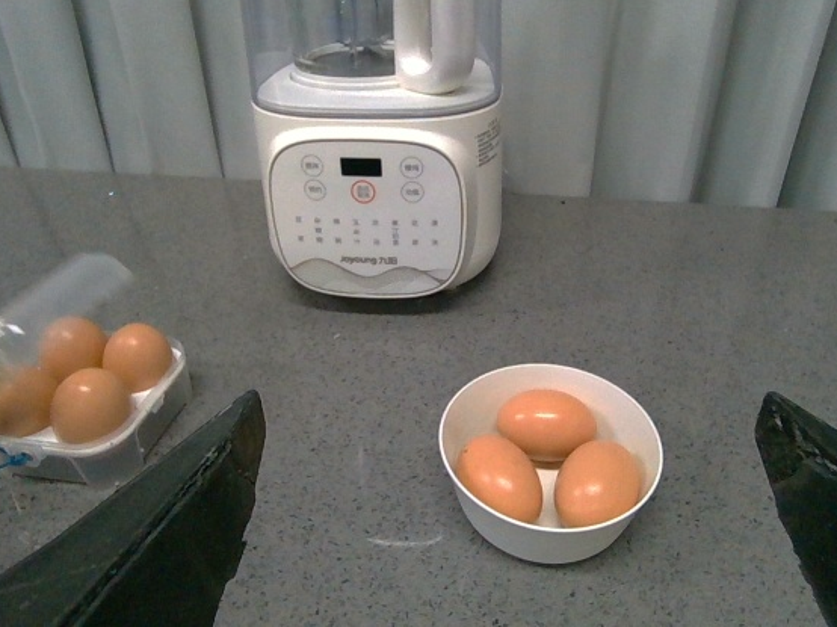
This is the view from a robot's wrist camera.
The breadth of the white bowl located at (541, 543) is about 118 mm.
